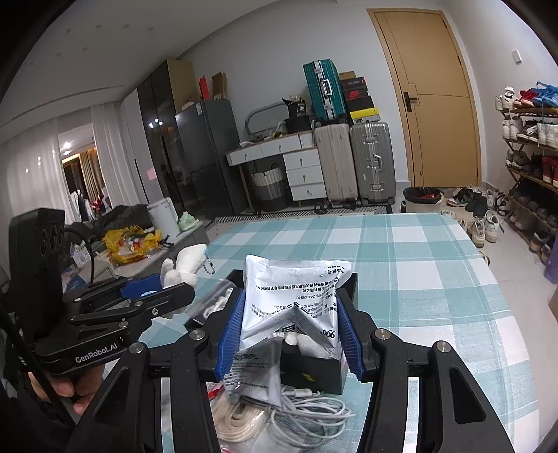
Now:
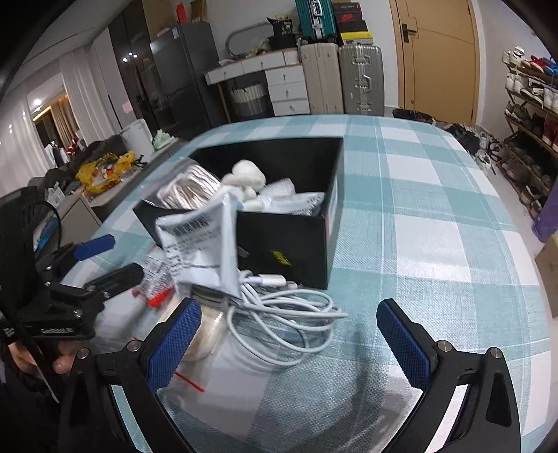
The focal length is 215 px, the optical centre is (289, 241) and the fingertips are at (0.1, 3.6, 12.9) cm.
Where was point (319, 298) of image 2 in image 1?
[335, 402]
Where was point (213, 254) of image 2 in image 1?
[262, 378]
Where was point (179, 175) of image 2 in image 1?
[221, 298]
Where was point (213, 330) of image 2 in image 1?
[256, 422]
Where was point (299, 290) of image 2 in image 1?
[321, 398]
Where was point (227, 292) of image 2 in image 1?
[272, 403]
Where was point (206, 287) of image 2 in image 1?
[256, 399]
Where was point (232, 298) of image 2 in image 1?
[275, 406]
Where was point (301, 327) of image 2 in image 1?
[323, 424]
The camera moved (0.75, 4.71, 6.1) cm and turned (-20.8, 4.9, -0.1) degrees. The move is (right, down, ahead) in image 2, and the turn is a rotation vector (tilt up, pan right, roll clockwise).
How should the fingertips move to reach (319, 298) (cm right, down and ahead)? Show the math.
Same point in image 1: (335, 402)
Lens distortion: too large to triangulate
Depth by eye ≈ 15.4 cm
Right of the camera = (x - centre x) × depth / focal length = (319 - 289) × 15.4 / 215 = 2.1 cm
Down from the camera = (y - centre y) × depth / focal length = (298 - 241) × 15.4 / 215 = 4.1 cm
From the fingertips = (right, down, depth) - fingertips = (2.1, 4.1, 15.4) - (0.1, 3.6, 12.9) = (2.0, 0.5, 2.5) cm
Would closing now pinch that exact spot? no
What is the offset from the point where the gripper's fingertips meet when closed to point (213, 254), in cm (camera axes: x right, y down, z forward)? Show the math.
Same point in image 1: (262, 378)
Lens distortion: large, but it mostly cancels out here
Corrected for the turn = (262, 378) rotated by (20.8, -4.9, 0.1) degrees = (248, 287)
Shift in x = 248 - 213 = 35 px
Pixels from centre = 248 - 289 = -41 px
Depth = (focal length × move right - pixels from centre × move ahead) / shift = (215 × 0.75 - (-41) × 6.1) / 35 = (161.25 - (-250.1)) / 35 = 411.35 / 35 = 11.8 cm
Right of the camera ≈ -4.3 cm
Down from the camera ≈ 0.8 cm
From the fingertips = (right, down, depth) - fingertips = (-4.3, 0.8, 11.8) - (0.1, 3.6, 12.9) = (-4.4, -2.8, -1.1) cm
Would closing now pinch that exact spot? no
